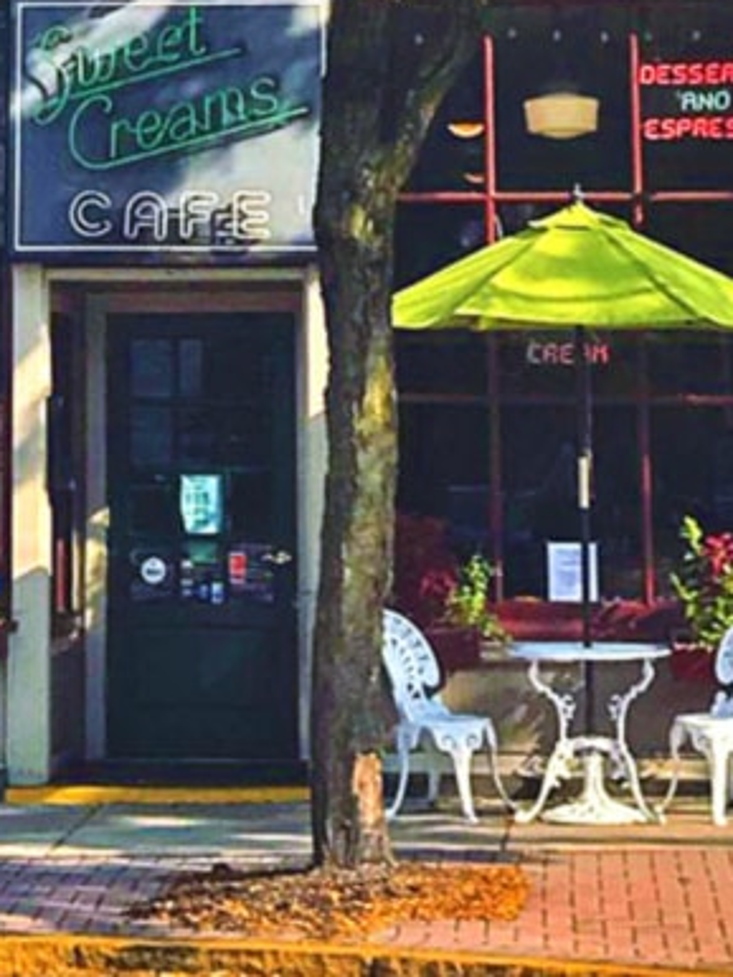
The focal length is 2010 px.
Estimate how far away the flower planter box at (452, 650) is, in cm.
1096.1
